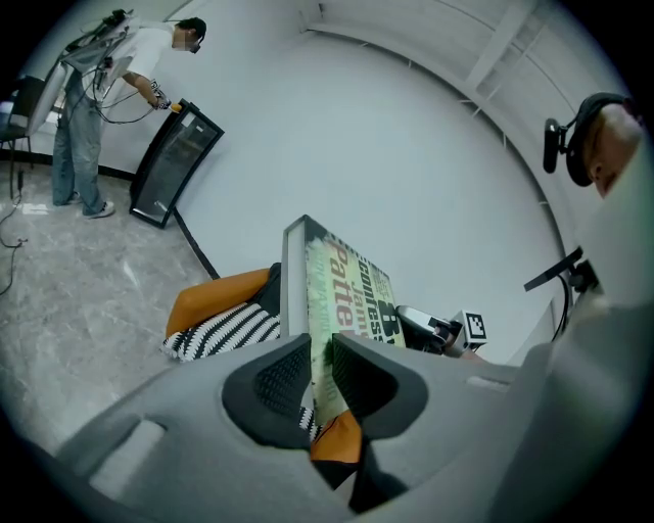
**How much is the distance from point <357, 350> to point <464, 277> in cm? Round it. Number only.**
106

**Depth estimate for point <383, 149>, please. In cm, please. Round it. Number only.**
79

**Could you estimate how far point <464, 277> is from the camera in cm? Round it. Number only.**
75

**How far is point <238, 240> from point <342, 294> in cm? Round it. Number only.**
115

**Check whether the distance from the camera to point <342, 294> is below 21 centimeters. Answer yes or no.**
yes

